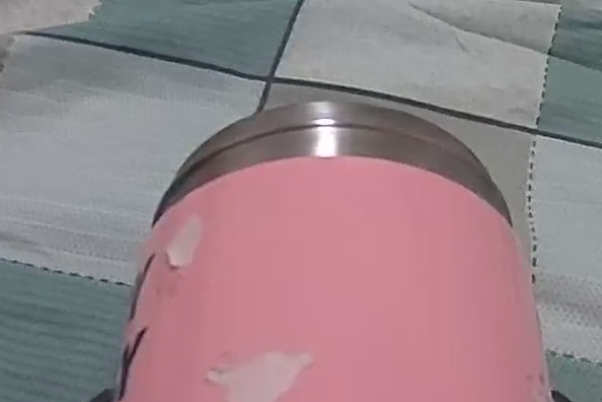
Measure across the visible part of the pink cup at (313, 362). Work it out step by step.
Physical size ≈ 6.5 cm
Opposite edges: (121, 363), (546, 361)
Size in pixels = √((546 − 121)² + (363 − 361)²) = 425 px
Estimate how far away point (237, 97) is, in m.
0.27
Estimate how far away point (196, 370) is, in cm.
9.8
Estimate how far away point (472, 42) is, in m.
0.29
